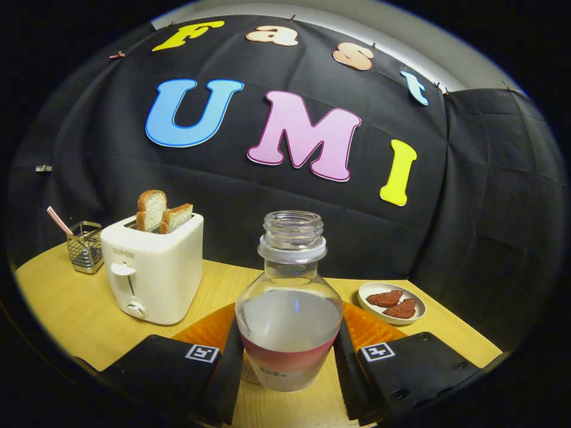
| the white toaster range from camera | 0.190 metres |
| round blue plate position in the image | Can't see any round blue plate |
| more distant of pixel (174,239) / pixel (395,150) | Pixel (395,150) |
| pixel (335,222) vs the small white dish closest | The small white dish |
